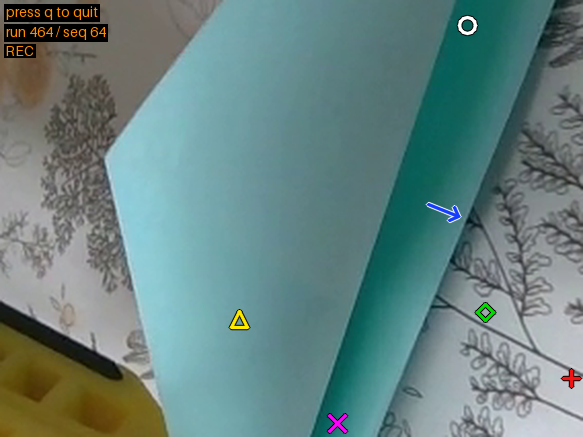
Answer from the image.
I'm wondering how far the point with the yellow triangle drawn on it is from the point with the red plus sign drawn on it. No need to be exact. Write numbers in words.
Sixty-two millimetres
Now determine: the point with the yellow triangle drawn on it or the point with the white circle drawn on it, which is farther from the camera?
The point with the white circle drawn on it
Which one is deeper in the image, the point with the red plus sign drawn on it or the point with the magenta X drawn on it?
The point with the magenta X drawn on it
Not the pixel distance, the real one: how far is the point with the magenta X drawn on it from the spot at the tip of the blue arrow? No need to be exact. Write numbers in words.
Forty-eight millimetres
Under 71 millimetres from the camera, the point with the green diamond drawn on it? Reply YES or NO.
NO
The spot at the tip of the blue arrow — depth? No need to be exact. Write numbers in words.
One hundred fifty-four millimetres
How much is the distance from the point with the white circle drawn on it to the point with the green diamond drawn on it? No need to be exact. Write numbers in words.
Fifty-six millimetres
